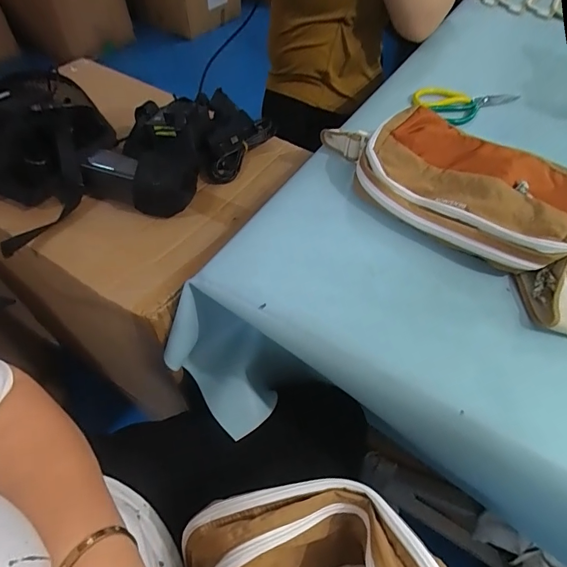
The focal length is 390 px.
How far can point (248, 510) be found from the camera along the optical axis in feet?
1.111

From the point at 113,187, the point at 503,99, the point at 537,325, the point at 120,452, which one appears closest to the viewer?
the point at 537,325

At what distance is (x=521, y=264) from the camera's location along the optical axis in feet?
1.399

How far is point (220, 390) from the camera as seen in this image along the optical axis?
50.7cm

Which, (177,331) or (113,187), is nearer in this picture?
(177,331)

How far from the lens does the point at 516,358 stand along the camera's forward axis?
0.387 m

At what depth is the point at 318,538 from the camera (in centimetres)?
34.2

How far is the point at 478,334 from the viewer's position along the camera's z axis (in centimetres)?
40.1

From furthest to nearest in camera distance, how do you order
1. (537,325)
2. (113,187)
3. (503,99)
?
1. (503,99)
2. (113,187)
3. (537,325)

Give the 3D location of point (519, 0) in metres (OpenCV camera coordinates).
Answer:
(0.598, -0.717, 0.988)

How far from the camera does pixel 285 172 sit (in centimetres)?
61.6

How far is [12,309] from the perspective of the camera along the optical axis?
94.6cm

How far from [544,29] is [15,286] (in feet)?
4.523

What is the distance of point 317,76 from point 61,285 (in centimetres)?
63.8

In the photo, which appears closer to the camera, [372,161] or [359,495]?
[359,495]

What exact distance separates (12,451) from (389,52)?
2.929ft

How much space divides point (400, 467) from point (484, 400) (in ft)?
1.616

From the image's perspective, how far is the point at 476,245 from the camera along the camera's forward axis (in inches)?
17.52

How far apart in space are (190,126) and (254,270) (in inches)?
10.41

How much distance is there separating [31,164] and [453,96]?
2.216 ft

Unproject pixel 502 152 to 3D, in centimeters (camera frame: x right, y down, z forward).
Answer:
(28.5, -17.1, 50.8)

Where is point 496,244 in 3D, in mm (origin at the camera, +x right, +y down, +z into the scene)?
(236, -43, 431)

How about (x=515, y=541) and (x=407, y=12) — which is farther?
(x=407, y=12)
